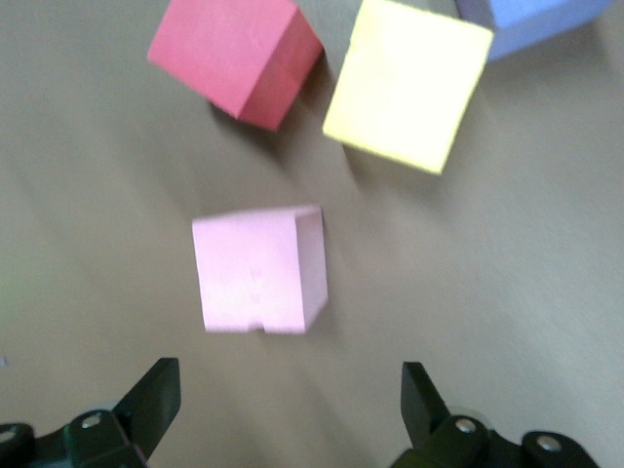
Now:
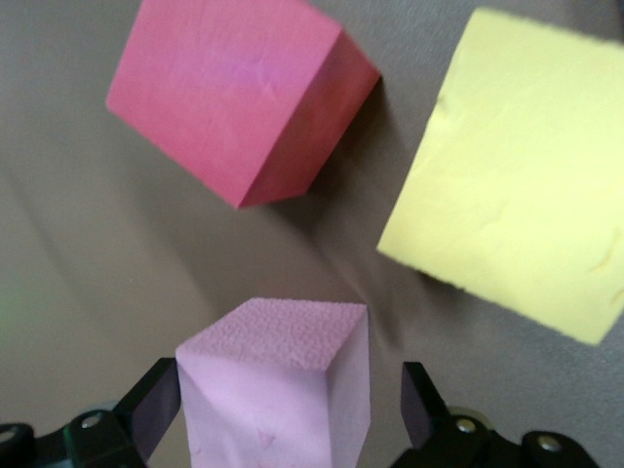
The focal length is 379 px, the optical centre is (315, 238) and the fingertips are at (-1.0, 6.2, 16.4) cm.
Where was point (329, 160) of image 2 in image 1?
[292, 106]
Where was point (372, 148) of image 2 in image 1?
[320, 95]
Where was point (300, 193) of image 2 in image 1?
[274, 127]
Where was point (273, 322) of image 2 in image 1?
[257, 213]
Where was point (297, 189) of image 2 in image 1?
[272, 123]
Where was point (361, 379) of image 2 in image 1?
[317, 249]
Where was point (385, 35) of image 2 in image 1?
[325, 23]
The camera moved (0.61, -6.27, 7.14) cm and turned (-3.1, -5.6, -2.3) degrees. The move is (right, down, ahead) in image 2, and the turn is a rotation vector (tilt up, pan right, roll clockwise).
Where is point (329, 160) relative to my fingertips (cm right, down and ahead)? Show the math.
In image 1: (292, 106)
Lens distortion: small
Without the rotation = (292, 106) rotated by (3.1, 5.6, 2.3) degrees = (335, 83)
Parallax in y = 83 - 160 = -77 px
Pixels from centre = 83 - 238 = -155 px
Depth = (focal length * move down - pixels from centre * move ahead) / parallax = (379 * (-6.27) - (-155) * 7.14) / (-77) = (-2376.33 - (-1106.7)) / (-77) = -1269.63 / (-77) = 16.5 cm
Right of the camera = (x - centre x) * depth / focal length = (329 - 315) * 16.5 / 379 = 0.6 cm
Down from the camera = (y - centre y) * depth / focal length = (160 - 238) * 16.5 / 379 = -3.4 cm
From the fingertips = (right, down, depth) - fingertips = (0.6, -3.4, 16.5) - (-1.0, 6.2, 16.4) = (1.6, -9.6, 0.1) cm
Between the fingers? no
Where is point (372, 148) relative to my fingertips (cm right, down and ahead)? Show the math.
In image 1: (320, 95)
Lens distortion: small
Without the rotation = (320, 95) rotated by (3.1, 5.6, 2.3) degrees = (364, 71)
Parallax in y = 71 - 148 = -77 px
Pixels from centre = 71 - 238 = -167 px
Depth = (focal length * move down - pixels from centre * move ahead) / parallax = (379 * (-6.27) - (-167) * 7.14) / (-77) = (-2376.33 - (-1192.38)) / (-77) = -1183.95 / (-77) = 15.4 cm
Right of the camera = (x - centre x) * depth / focal length = (372 - 315) * 15.4 / 379 = 2.3 cm
Down from the camera = (y - centre y) * depth / focal length = (148 - 238) * 15.4 / 379 = -3.7 cm
From the fingertips = (right, down, depth) - fingertips = (2.3, -3.7, 15.4) - (-1.0, 6.2, 16.4) = (3.3, -9.9, -1.0) cm
Between the fingers? no
